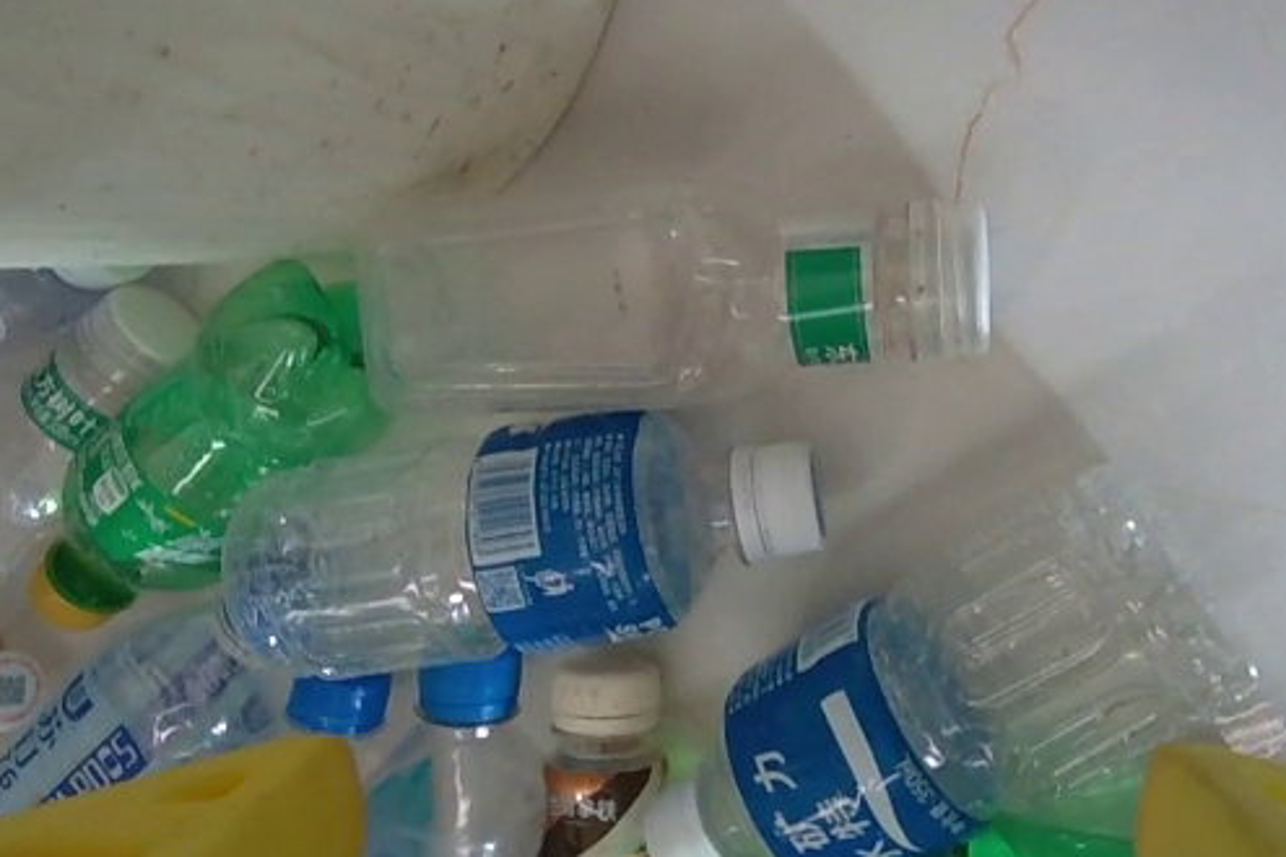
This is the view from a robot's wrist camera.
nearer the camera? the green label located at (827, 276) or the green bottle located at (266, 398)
That would be the green label.

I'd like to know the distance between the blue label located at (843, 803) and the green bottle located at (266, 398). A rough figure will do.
That's roughly 8 inches.

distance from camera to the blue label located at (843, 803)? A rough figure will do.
It's about 9 inches away.

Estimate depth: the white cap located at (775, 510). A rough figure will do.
Estimated at 10 inches.

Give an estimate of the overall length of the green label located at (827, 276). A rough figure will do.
1 inch or so.

